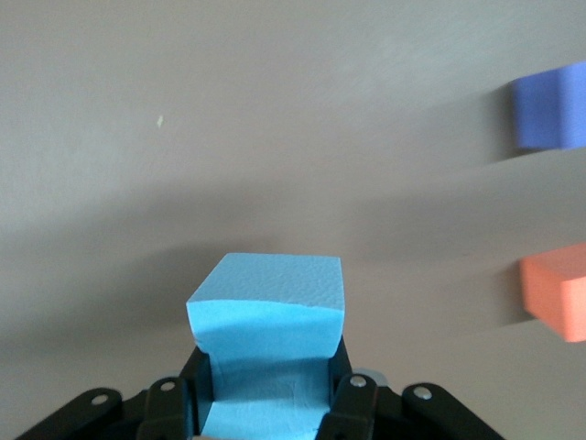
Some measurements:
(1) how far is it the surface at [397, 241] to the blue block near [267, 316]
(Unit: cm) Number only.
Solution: 24.2
